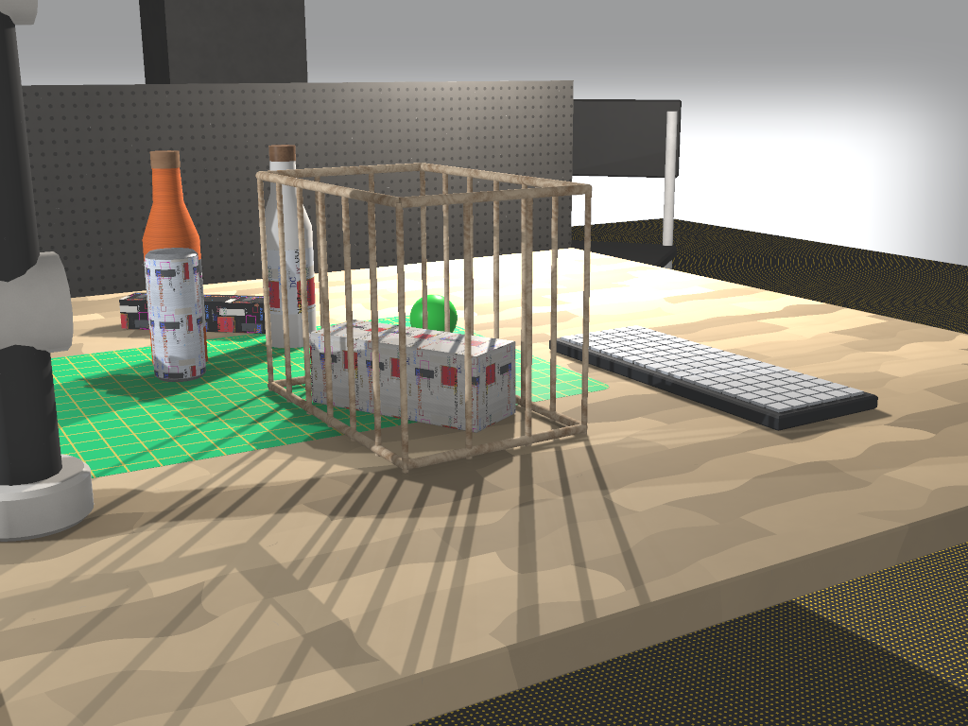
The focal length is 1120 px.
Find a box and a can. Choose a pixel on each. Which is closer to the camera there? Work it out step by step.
Box: at (424, 374), depth ≈ 101.2 cm
Can: at (176, 314), depth ≈ 114.6 cm
Comparison: 101.2 < 114.6
Closer to the camera: box
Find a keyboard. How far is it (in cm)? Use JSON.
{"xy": [718, 377], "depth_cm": 111.0}
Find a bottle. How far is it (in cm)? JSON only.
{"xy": [286, 162], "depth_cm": 127.3}
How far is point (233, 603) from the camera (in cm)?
67.8
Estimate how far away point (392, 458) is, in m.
0.909
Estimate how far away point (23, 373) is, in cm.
76.3
